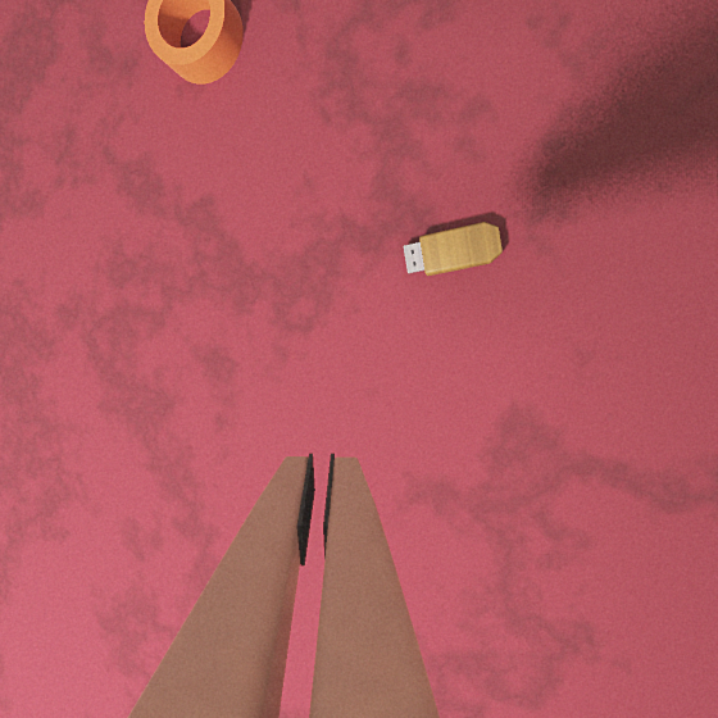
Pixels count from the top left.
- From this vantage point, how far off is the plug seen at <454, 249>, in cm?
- 21 cm
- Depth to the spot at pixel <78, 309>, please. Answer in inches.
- 11 in
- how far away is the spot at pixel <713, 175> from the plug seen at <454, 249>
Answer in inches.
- 5 in
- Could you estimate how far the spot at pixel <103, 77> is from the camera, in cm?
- 27 cm
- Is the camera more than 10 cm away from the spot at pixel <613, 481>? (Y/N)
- Y
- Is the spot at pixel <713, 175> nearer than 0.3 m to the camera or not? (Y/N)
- Y
